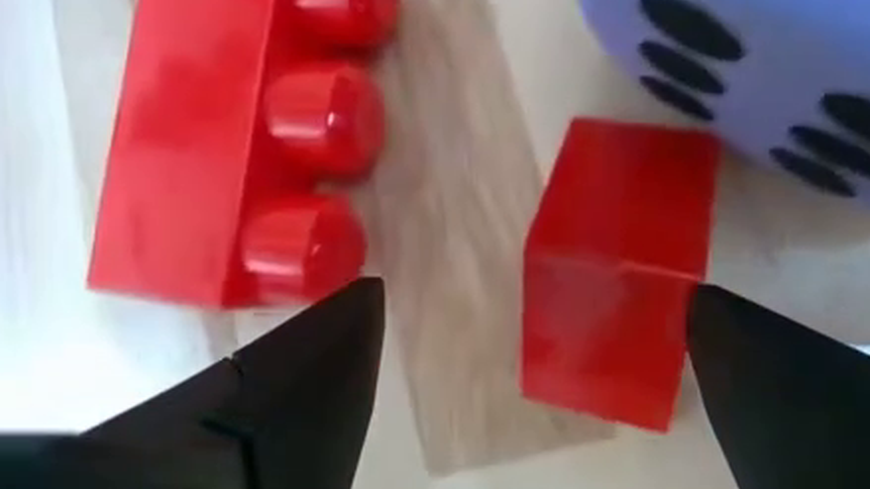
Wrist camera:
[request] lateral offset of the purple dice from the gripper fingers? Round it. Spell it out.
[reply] Three centimetres right
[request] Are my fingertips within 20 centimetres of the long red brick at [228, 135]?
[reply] Yep
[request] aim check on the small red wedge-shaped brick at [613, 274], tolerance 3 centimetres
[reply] Yep
